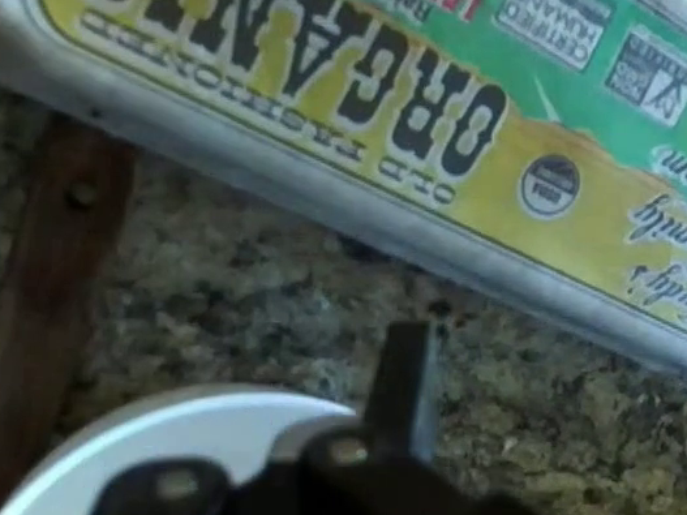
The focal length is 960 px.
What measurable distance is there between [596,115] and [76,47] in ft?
0.374

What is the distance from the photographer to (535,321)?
1.039ft

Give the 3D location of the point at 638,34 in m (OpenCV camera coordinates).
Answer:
(0.070, -0.053, 0.220)

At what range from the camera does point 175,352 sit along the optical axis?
0.939ft

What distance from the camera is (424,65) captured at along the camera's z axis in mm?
209

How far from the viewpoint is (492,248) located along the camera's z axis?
8.92 inches

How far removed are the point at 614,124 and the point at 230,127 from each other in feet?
0.297

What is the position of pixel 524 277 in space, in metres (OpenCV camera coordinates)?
(0.045, 0.005, 0.233)

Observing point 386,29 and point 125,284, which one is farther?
point 125,284

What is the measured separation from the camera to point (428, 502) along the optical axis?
10.0 centimetres

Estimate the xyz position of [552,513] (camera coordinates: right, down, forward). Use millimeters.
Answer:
(76, 94, 345)

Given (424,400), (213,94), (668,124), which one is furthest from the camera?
(668,124)

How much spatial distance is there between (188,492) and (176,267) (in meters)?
0.173

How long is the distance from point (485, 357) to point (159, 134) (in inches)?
5.83

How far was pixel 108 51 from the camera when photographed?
0.195m

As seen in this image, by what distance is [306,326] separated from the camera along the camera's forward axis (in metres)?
0.294

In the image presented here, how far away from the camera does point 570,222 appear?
9.04 inches

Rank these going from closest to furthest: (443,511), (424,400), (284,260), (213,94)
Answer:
(443,511), (424,400), (213,94), (284,260)

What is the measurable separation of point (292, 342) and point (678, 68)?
0.456 ft

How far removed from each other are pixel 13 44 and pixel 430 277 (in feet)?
0.479

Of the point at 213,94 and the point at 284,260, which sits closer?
the point at 213,94

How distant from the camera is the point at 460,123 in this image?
215mm

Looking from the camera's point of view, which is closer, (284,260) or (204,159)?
(204,159)
